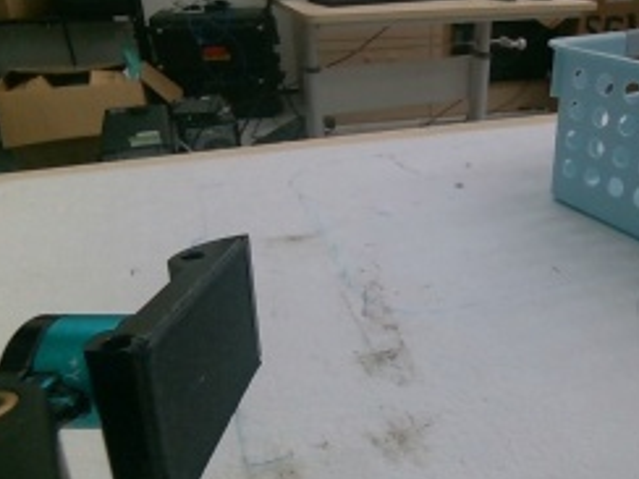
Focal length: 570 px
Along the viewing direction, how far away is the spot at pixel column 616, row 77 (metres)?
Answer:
about 0.238m
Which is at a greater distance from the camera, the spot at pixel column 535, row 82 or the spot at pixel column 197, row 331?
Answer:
the spot at pixel column 535, row 82
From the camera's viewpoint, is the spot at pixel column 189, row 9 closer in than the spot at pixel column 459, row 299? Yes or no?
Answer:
no
